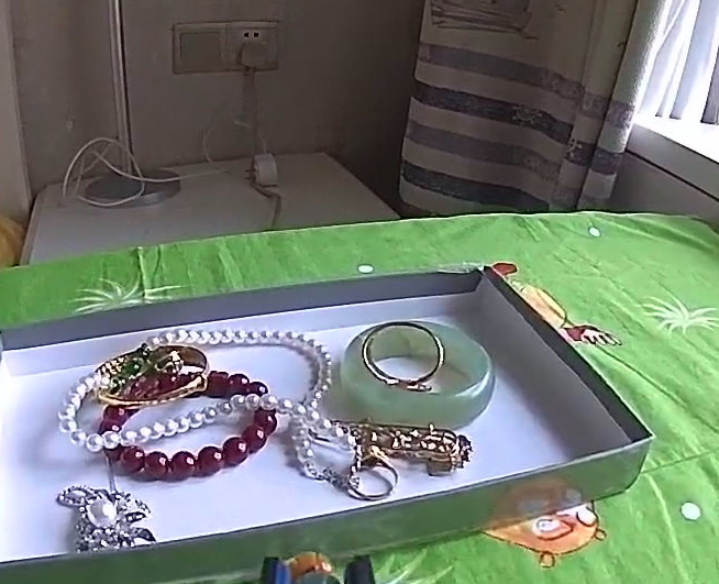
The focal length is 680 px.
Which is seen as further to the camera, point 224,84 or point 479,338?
point 224,84

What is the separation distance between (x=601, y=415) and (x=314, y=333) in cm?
16.5

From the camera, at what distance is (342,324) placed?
39.3 cm

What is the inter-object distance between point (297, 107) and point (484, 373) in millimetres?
932

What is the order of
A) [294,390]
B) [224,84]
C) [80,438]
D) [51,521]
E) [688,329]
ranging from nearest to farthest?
[51,521] → [80,438] → [294,390] → [688,329] → [224,84]

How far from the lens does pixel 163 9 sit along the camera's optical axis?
1.01 meters

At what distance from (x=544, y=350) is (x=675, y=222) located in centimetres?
34.6

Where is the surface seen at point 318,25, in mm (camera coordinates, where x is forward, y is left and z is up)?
(1116, 65, 465)

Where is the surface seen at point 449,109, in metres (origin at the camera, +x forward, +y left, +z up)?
(0.935, -0.127, 0.261)

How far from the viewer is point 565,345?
13.49 inches

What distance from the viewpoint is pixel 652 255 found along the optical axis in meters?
0.54

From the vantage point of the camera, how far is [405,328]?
1.121 ft

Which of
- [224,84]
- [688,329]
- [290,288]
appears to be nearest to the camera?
[290,288]

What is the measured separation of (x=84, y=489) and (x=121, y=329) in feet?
0.37

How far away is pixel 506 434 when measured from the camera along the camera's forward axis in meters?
0.32

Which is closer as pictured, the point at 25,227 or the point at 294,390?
the point at 294,390

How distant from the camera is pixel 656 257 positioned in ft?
1.76

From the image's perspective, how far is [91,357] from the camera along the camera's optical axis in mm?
346

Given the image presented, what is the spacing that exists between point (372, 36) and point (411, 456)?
3.326ft

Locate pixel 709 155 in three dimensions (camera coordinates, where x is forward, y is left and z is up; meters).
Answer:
(0.656, -0.375, 0.160)

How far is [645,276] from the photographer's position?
50.3cm

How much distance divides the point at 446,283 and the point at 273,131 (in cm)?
84.1

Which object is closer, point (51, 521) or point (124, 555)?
point (124, 555)
